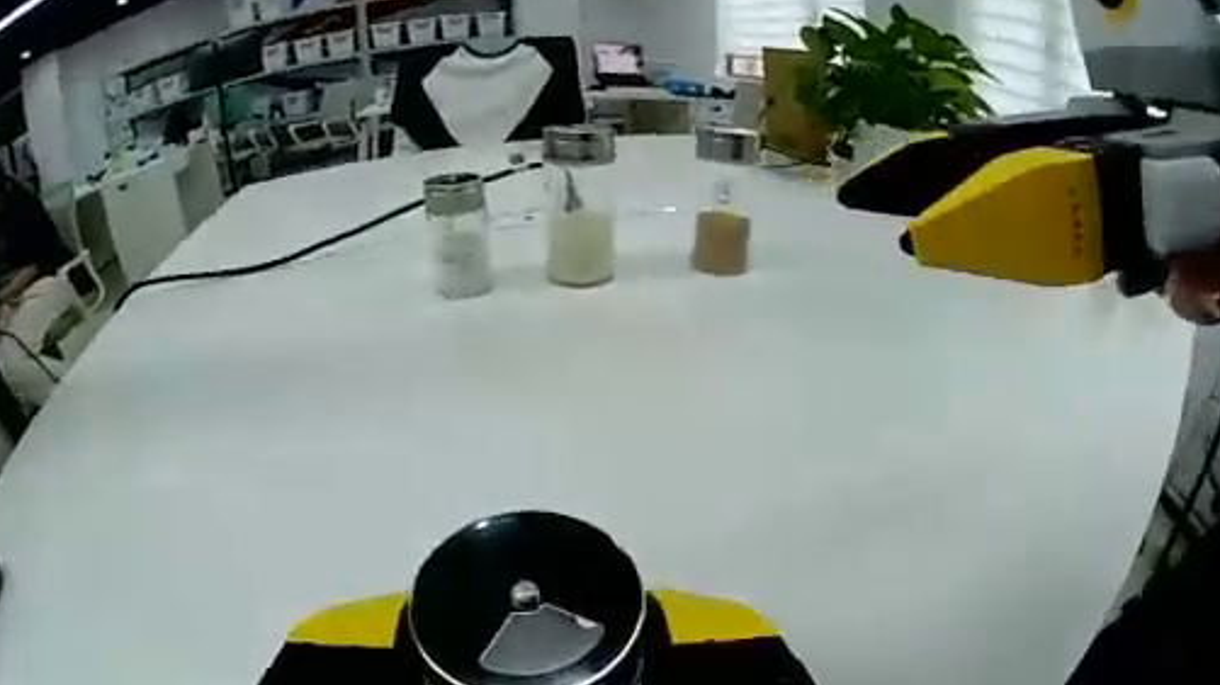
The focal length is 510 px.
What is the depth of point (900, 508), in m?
0.193
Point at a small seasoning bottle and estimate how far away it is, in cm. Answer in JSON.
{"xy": [453, 195], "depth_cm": 34.8}
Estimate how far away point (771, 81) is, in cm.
93.8
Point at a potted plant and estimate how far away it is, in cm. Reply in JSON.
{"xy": [890, 83], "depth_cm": 61.2}
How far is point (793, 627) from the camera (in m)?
0.155
